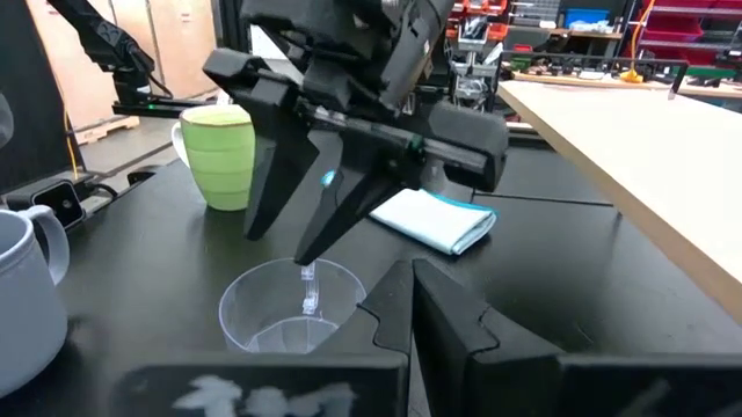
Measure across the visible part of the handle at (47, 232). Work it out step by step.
True span ≈ 5.4 cm
Edge pixels: (34, 206), (66, 271)
Apparent span = √((66 − 34)² + (271 − 206)²) = 72 px
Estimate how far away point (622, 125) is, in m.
0.31
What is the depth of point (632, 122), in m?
0.32
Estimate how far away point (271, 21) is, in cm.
17.4
